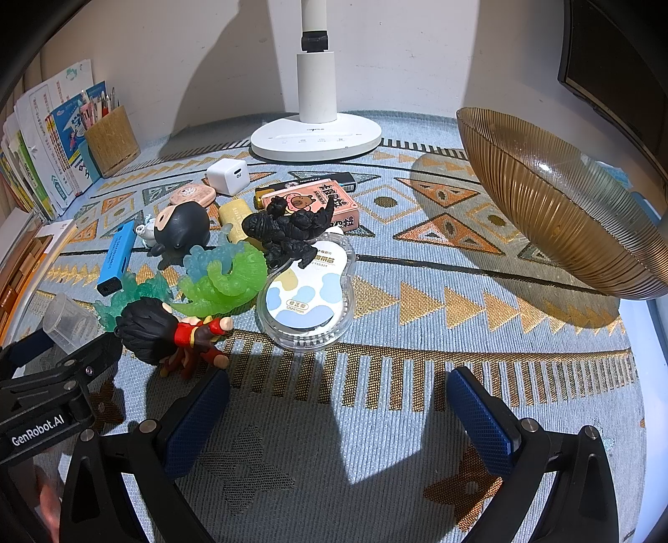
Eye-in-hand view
Looking at the white charger at x=228, y=176 and the correction tape case at x=309, y=293, the one further back is the white charger.
The z-distance from the camera to the point at x=292, y=275 is 5.0 in.
Taking depth into account, the point at x=219, y=153 and the correction tape case at x=309, y=293 are 10.7 in apart.
In the comparison between the point at x=377, y=265 and the point at x=355, y=319, the closer to the camera is the point at x=355, y=319.
